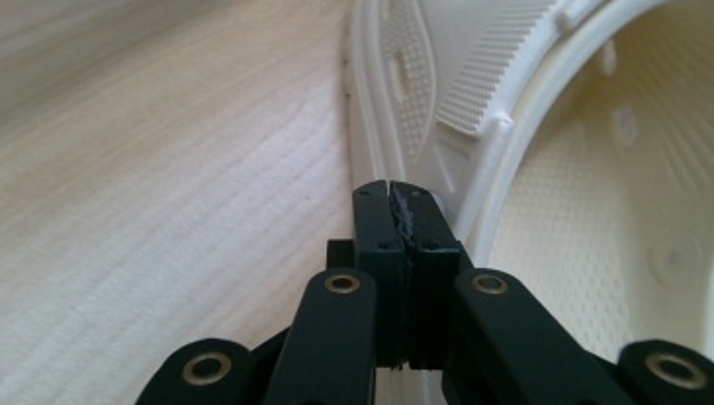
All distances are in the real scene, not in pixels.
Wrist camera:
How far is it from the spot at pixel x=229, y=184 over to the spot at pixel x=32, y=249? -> 0.063m
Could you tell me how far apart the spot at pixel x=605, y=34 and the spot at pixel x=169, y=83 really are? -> 0.140m
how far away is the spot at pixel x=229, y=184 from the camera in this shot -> 0.150m
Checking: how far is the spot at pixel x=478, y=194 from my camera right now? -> 0.101m
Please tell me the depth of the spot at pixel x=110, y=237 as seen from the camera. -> 0.134m
